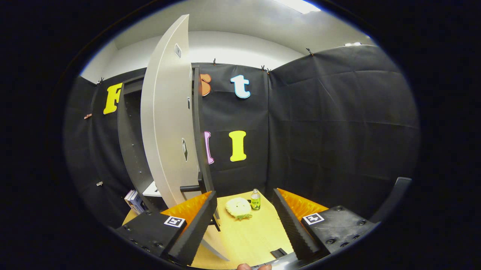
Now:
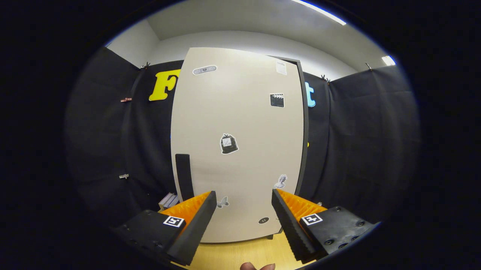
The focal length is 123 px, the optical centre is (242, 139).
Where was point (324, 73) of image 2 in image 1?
[265, 63]
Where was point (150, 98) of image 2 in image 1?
[104, 112]
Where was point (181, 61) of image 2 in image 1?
[127, 73]
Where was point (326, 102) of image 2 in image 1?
[265, 91]
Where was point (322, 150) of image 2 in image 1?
[262, 138]
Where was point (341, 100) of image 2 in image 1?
[279, 88]
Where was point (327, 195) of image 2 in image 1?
[279, 181]
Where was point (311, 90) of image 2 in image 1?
[246, 82]
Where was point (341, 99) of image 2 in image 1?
[278, 87]
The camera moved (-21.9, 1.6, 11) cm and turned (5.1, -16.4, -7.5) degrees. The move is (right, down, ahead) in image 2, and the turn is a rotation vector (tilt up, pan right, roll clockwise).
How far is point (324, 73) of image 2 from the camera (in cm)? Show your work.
Same point in image 1: (265, 63)
Lens distortion: too large to triangulate
Depth ≈ 90.7 cm
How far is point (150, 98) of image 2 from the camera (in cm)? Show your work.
Same point in image 1: (104, 112)
Lens distortion: too large to triangulate
Depth ≈ 71.5 cm
